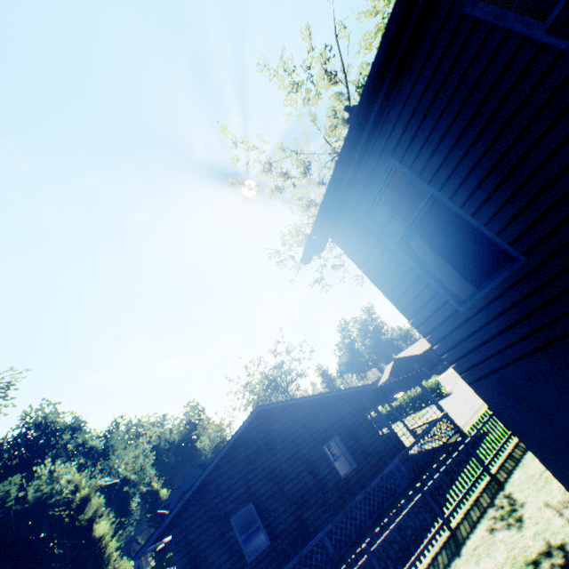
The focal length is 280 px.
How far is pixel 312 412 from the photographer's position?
1498 centimetres

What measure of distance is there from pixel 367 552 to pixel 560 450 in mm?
6855

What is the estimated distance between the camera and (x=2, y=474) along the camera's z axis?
1382 inches

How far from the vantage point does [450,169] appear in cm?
333

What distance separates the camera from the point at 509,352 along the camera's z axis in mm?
3443

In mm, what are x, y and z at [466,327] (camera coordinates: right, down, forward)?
(2424, 575, 3793)

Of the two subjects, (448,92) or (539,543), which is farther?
(539,543)

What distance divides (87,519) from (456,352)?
40.6 metres

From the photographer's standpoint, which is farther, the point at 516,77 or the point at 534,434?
the point at 534,434

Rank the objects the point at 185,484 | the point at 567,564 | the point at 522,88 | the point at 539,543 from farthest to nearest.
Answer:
the point at 185,484, the point at 539,543, the point at 567,564, the point at 522,88

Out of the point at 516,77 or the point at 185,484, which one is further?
the point at 185,484

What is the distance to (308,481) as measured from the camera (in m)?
13.0

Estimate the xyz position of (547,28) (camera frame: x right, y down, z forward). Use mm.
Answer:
(2193, -2141, 2375)

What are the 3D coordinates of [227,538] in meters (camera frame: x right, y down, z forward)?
(-2.27, 10.06, 11.27)

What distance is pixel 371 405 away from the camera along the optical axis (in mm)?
15336

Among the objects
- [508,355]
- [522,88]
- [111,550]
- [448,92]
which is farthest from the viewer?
[111,550]

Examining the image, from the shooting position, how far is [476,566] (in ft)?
21.4

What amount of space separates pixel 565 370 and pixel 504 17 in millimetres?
3507

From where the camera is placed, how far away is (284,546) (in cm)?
1148

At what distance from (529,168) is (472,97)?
94cm

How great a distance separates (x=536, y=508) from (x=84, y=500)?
39.5 metres

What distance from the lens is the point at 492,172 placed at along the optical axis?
301cm

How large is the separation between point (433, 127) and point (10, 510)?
49428mm
